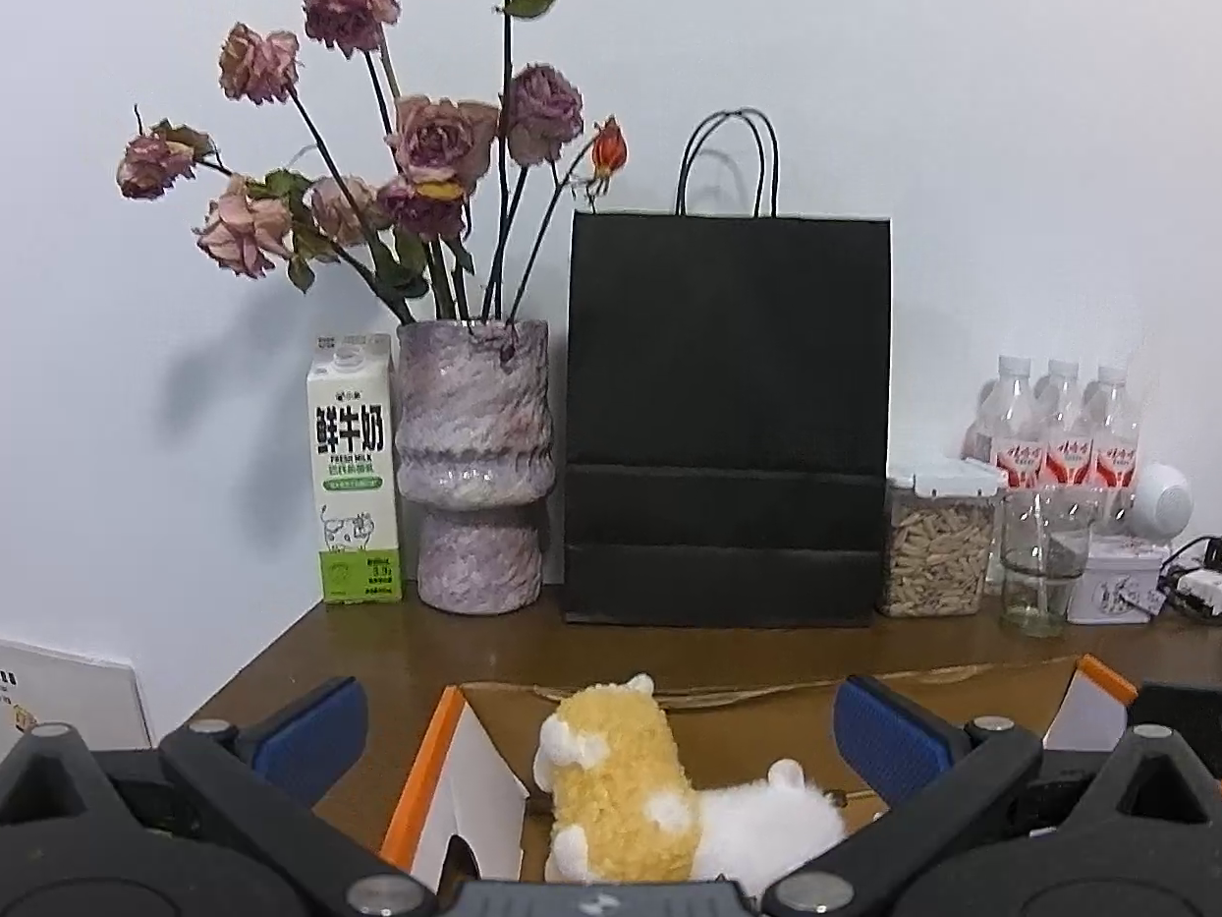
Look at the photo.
the black paper bag near x=731, y=349 depth value - 21.7 inches
the box near x=1118, y=589 → the black paper bag near x=731, y=349 length - 16.3 inches
viewer distance to the milk carton near x=349, y=380 - 23.2 inches
